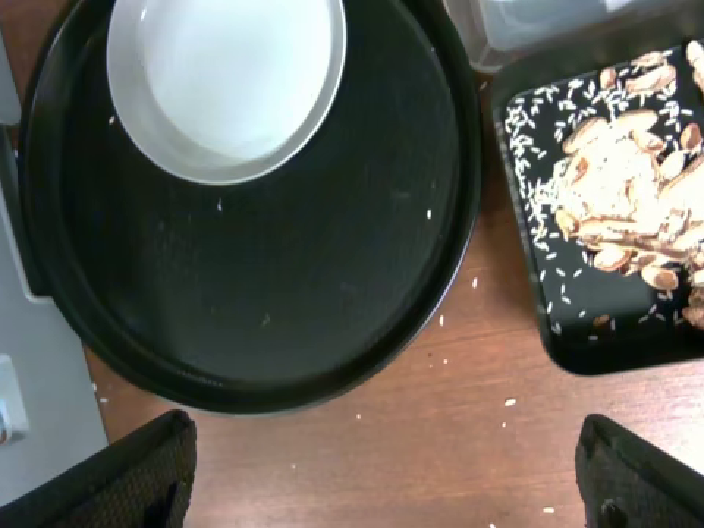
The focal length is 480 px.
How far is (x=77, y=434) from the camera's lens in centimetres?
39.1

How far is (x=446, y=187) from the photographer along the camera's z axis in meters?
0.315

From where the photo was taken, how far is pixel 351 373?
336 millimetres

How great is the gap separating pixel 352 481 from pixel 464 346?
0.432ft

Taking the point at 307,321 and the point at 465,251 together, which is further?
the point at 307,321

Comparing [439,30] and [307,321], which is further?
[307,321]

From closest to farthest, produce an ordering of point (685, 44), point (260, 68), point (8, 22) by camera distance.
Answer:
1. point (685, 44)
2. point (260, 68)
3. point (8, 22)

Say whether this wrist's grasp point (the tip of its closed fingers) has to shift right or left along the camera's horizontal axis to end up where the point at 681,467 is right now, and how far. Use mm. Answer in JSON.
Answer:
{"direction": "right", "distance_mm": 42}

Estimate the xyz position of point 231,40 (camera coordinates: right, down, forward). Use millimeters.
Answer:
(-89, -166, 358)

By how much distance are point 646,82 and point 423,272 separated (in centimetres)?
18.1

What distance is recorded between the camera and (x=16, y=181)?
40.1 centimetres

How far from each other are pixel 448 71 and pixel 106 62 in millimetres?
253

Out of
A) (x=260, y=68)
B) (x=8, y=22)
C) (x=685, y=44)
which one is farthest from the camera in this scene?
(x=8, y=22)

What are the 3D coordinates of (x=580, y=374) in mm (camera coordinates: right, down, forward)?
(129, 62, 260)

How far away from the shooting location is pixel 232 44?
1.173 ft

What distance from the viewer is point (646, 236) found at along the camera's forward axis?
274 millimetres

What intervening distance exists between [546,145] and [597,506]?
0.844 ft

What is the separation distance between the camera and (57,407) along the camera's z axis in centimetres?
38.4

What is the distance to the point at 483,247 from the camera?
31.3cm

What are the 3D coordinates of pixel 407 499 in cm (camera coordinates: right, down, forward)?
(4.0, 16.9, 33.8)

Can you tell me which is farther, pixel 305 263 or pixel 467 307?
pixel 305 263

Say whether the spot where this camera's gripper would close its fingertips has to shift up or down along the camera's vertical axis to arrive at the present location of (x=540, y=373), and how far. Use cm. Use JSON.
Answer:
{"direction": "down", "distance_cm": 3.8}

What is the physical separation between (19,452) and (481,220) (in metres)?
0.362

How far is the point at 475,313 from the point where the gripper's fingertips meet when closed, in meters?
0.236

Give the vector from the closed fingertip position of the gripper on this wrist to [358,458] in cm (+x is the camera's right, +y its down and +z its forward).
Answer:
(-0.1, 10.7, 25.3)

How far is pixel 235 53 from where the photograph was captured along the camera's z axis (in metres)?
0.357

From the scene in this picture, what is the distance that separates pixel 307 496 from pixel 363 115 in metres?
0.284
